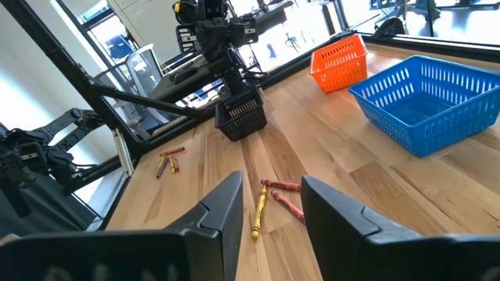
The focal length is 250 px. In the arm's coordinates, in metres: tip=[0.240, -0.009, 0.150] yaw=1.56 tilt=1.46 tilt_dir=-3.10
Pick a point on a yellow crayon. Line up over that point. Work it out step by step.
Yellow crayon: at (255, 229)
Where the gripper would land: below the picture
Offset right in the picture ~ -0.087 m
Offset up in the picture ~ 0.139 m
Picture right, in the arm's axes = (cos(yaw), sin(yaw)) = (cos(1.56), sin(1.56)) = (0.011, 1.000)
Picture up, in the arm's axes = (-sin(yaw), cos(yaw)) = (-1.000, 0.011)
Move = offset right * picture right + offset up * picture up = -0.087 * (0.011, 1.000) + 0.139 * (-1.000, 0.011) = (-0.140, -0.085) m
Target = tip + move = (0.240, -0.009) + (-0.140, -0.085) = (0.100, -0.094) m
Distance to move = sqrt((-0.140)**2 + (-0.085)**2) = 0.164 m
Lined up before the move (within 0.02 m)? 0.164 >= 0.02, so no
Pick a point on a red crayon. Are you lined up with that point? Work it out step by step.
Red crayon: at (278, 197)
Where the gripper would land: below the picture
Offset right in the picture ~ -0.052 m
Offset up in the picture ~ 0.179 m
Picture right, in the arm's axes = (cos(yaw), sin(yaw)) = (cos(1.56), sin(1.56)) = (0.011, 1.000)
Picture up, in the arm's axes = (-sin(yaw), cos(yaw)) = (-1.000, 0.011)
Move = offset right * picture right + offset up * picture up = -0.052 * (0.011, 1.000) + 0.179 * (-1.000, 0.011) = (-0.180, -0.050) m
Target = tip + move = (0.240, -0.009) + (-0.180, -0.050) = (0.060, -0.059) m
Distance to move = sqrt((-0.180)**2 + (-0.050)**2) = 0.187 m
Lined up (within 0.02 m)? 0.187 >= 0.02, so no
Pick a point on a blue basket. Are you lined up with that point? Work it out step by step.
Blue basket: at (430, 100)
Where the gripper would land: below the picture
Offset right in the picture ~ 0.193 m
Offset up in the picture ~ 0.259 m
Picture right, in the arm's axes = (cos(yaw), sin(yaw)) = (cos(1.56), sin(1.56)) = (0.011, 1.000)
Picture up, in the arm's axes = (-sin(yaw), cos(yaw)) = (-1.000, 0.011)
Move = offset right * picture right + offset up * picture up = 0.193 * (0.011, 1.000) + 0.259 * (-1.000, 0.011) = (-0.257, 0.196) m
Target = tip + move = (0.240, -0.009) + (-0.257, 0.196) = (-0.017, 0.187) m
Distance to move = sqrt((-0.257)**2 + 0.196**2) = 0.323 m
Lined up (within 0.02 m)? 0.323 >= 0.02, so no
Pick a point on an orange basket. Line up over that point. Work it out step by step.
Orange basket: at (336, 69)
Where the gripper would land: below the picture
Offset right in the picture ~ 0.115 m
Offset up in the picture ~ 0.415 m
Picture right, in the arm's axes = (cos(yaw), sin(yaw)) = (cos(1.56), sin(1.56)) = (0.011, 1.000)
Picture up, in the arm's axes = (-sin(yaw), cos(yaw)) = (-1.000, 0.011)
Move = offset right * picture right + offset up * picture up = 0.115 * (0.011, 1.000) + 0.415 * (-1.000, 0.011) = (-0.414, 0.120) m
Target = tip + move = (0.240, -0.009) + (-0.414, 0.120) = (-0.174, 0.111) m
Distance to move = sqrt((-0.414)**2 + 0.120**2) = 0.431 m
Lined up before the move (within 0.02 m)? 0.431 >= 0.02, so no
